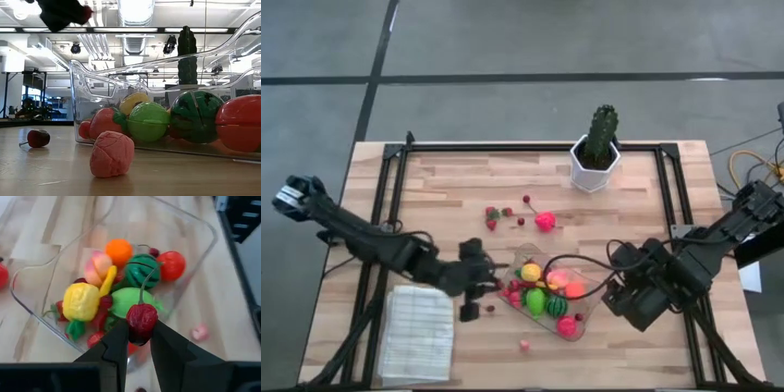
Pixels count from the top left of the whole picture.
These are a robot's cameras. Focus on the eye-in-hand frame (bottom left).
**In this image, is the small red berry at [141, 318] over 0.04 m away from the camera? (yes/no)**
Yes.

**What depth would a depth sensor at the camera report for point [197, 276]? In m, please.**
0.356 m.

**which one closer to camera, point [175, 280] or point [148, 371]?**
Point [148, 371].

